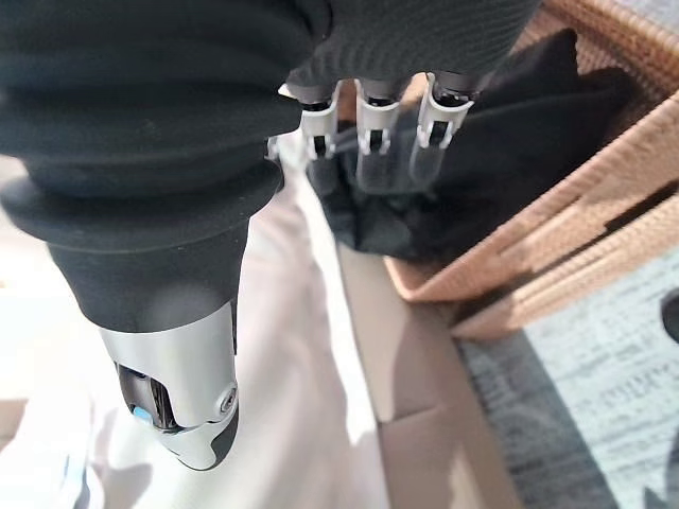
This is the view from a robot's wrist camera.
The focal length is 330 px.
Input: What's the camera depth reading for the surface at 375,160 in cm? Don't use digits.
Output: Seventeen centimetres.
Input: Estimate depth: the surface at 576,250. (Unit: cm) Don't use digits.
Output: Thirty-five centimetres.
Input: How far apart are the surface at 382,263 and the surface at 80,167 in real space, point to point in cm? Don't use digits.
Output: Thirty-nine centimetres.
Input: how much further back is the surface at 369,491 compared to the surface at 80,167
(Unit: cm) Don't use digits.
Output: Twenty-six centimetres.
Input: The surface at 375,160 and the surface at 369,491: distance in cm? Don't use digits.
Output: Twenty-nine centimetres.
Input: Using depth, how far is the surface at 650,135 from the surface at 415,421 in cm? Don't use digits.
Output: Thirty centimetres.
